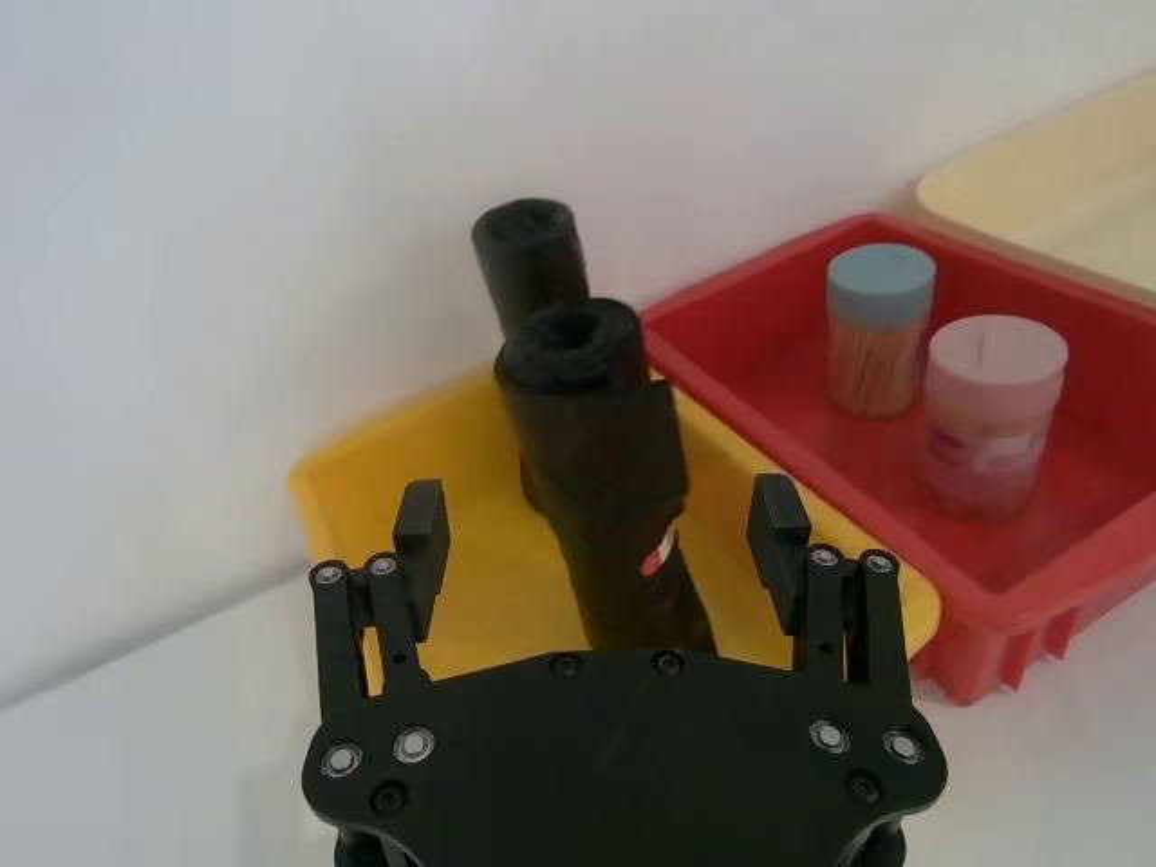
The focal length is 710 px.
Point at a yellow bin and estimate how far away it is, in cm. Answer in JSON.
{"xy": [475, 553], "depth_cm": 37.7}
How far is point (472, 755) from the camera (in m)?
0.104
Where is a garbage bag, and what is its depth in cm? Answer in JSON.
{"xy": [607, 454], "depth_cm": 20.7}
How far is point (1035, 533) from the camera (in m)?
0.319
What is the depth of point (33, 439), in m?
0.304
